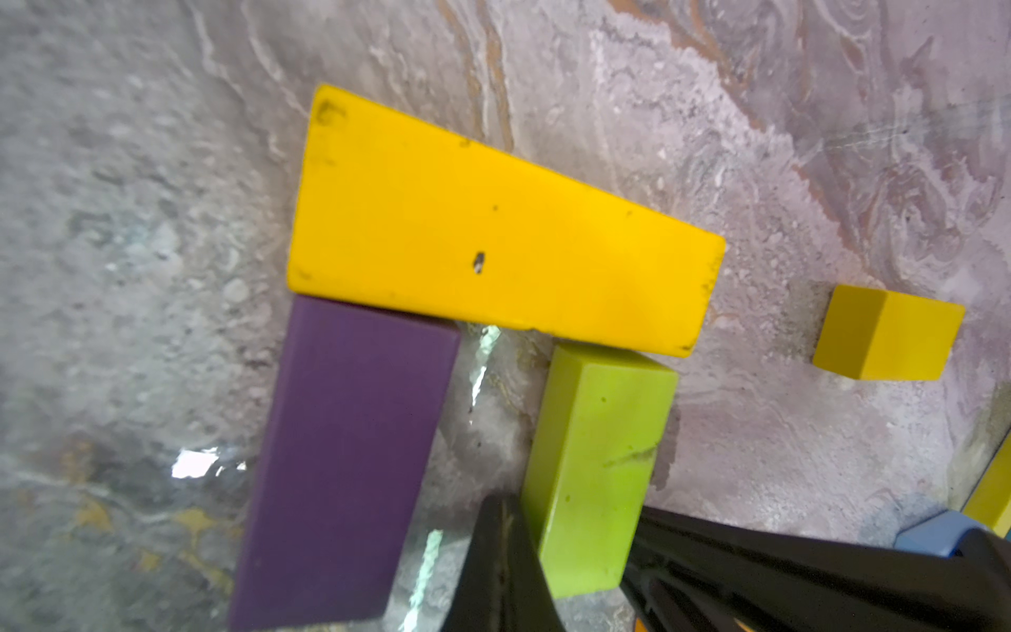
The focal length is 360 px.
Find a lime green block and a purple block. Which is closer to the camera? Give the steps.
Lime green block: at (608, 391), depth ≈ 8.3 cm
Purple block: at (366, 363), depth ≈ 6.2 cm
Compare the depths: 6.2 < 8.3
Closer to the camera: purple block
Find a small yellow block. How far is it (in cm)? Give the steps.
Pixel: (886, 332)
Edge pixels: (880, 379), (897, 292)
Size in pixels = √((897 - 880)² + (379 - 292)²) = 89 px
True size ≈ 2.9 cm
Distance from the camera = focal length · true size / size in pixels = 360 · 2.9 / 89 = 11.7 cm
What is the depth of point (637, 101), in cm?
8.6
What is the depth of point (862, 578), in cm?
7.8
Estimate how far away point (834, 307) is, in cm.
13.0
